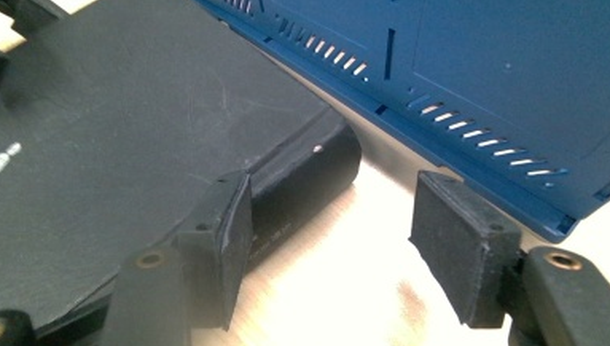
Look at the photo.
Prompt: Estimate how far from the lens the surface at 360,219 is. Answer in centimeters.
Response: It's roughly 14.0 centimeters from the lens.

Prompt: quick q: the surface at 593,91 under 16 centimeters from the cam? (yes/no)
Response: yes

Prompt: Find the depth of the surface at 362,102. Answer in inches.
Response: Somewhere near 6.4 inches.

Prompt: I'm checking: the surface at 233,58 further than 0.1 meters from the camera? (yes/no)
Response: yes

